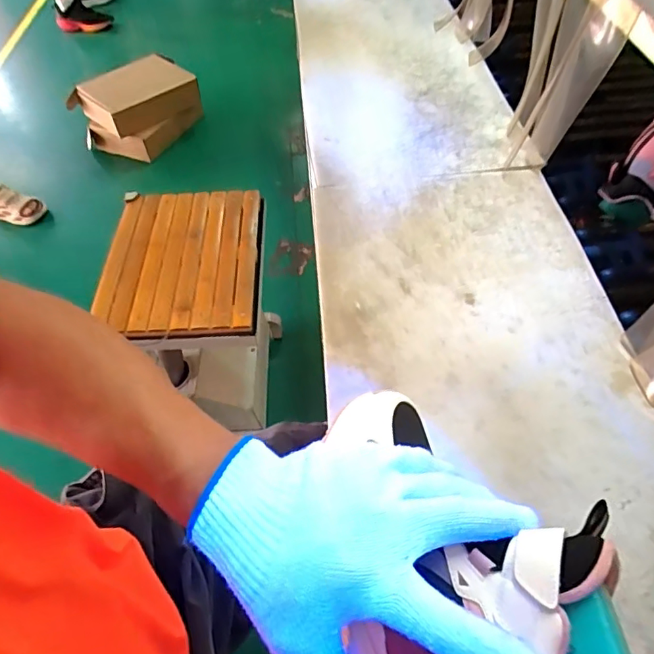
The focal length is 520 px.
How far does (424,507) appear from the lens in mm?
287

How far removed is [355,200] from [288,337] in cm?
81.5

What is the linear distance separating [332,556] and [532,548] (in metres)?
0.11

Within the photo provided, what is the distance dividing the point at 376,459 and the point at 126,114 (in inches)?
80.65

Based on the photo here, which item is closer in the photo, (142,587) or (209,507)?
(209,507)

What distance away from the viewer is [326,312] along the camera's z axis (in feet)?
1.78

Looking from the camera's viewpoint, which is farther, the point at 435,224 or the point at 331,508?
the point at 435,224

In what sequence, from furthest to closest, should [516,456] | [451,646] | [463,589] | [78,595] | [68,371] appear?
[516,456]
[78,595]
[68,371]
[463,589]
[451,646]

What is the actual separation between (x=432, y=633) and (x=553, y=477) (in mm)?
221

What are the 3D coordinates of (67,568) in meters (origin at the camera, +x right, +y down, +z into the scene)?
(-0.185, 0.172, 0.367)

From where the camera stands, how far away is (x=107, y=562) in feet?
1.44

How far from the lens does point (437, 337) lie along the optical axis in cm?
51.5

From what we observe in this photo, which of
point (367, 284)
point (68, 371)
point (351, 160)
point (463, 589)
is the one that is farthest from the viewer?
point (351, 160)

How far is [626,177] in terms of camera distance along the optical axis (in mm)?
644

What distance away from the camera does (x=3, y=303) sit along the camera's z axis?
339 mm

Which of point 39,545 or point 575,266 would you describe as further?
point 575,266

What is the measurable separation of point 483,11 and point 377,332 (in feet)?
2.27

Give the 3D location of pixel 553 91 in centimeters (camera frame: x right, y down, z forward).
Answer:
(27.2, -28.4, 62.0)

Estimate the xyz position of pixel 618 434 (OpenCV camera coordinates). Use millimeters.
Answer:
(249, 92, 440)

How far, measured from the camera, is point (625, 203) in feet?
2.17

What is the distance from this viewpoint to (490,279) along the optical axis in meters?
0.56

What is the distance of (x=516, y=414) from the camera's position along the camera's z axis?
455 mm

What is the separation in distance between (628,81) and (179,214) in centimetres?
83.6
